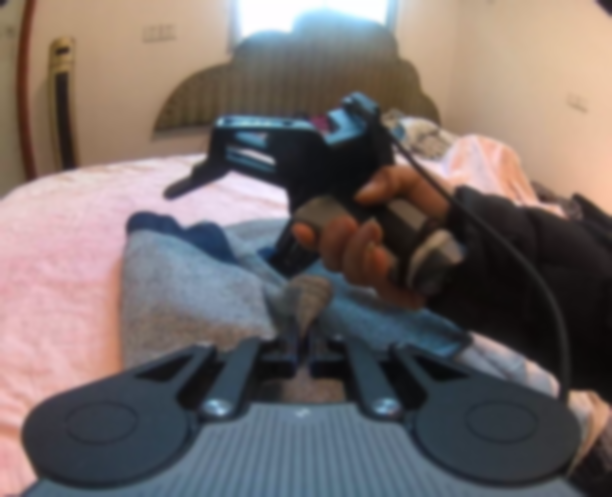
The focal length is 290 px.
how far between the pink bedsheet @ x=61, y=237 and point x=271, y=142 14.6 inches
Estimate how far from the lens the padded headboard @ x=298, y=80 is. 54.6 inches
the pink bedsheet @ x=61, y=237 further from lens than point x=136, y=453 Yep
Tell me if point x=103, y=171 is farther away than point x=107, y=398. Yep
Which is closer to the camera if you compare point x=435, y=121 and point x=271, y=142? Point x=271, y=142
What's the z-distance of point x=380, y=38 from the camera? 55.7 inches
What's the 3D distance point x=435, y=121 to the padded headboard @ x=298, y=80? 49.7 inches
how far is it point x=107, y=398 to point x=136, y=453 0.9 inches
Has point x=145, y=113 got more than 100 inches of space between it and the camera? Nope
